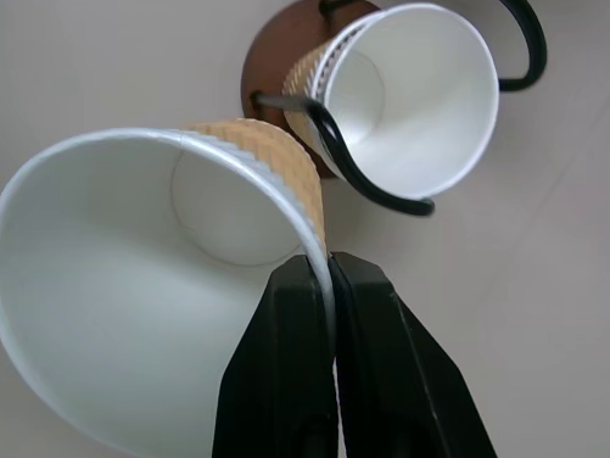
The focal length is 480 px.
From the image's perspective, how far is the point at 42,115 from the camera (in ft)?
0.818

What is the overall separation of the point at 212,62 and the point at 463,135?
14.2cm

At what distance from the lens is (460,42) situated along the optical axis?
200 mm

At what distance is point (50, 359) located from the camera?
0.308 feet

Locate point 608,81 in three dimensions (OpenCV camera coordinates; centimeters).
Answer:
(21.6, -10.6, 35.0)

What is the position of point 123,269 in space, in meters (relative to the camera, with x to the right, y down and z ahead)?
(-0.049, 0.011, 0.127)

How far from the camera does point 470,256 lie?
0.366 metres

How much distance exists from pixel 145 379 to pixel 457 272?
0.978ft

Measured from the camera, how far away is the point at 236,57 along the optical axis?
0.875 feet

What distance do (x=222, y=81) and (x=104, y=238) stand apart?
0.174m

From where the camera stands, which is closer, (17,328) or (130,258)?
(17,328)

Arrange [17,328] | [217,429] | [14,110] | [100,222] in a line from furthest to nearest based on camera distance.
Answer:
[14,110]
[100,222]
[17,328]
[217,429]

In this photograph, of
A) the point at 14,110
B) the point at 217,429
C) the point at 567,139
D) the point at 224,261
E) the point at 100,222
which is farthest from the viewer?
the point at 567,139

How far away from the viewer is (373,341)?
69mm

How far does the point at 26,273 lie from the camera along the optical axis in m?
0.091

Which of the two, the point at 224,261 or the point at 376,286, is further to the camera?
the point at 224,261

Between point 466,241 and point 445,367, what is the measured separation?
308mm

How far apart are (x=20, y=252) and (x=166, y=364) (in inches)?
1.83

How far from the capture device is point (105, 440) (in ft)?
0.301

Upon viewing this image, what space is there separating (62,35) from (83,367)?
0.682ft

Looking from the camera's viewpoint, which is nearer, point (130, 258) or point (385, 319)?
point (385, 319)

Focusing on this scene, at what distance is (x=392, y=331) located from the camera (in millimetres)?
71

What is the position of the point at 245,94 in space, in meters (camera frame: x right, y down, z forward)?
(-0.035, -0.078, 0.274)
